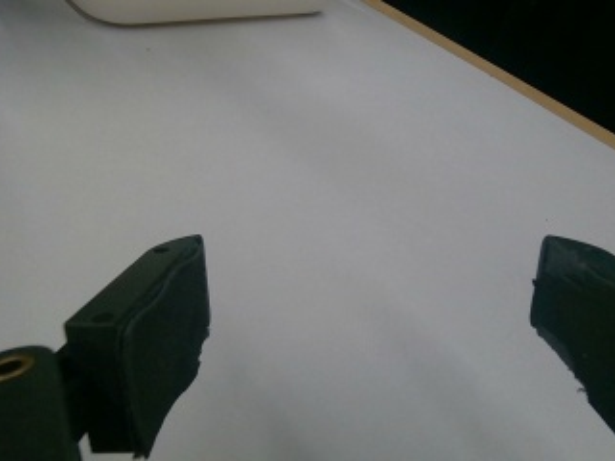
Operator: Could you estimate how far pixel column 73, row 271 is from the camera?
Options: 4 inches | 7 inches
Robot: 7 inches
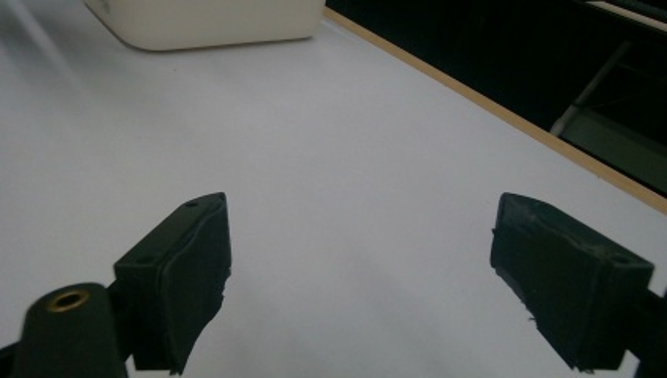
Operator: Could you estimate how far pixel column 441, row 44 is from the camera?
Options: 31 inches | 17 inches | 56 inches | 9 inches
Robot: 56 inches
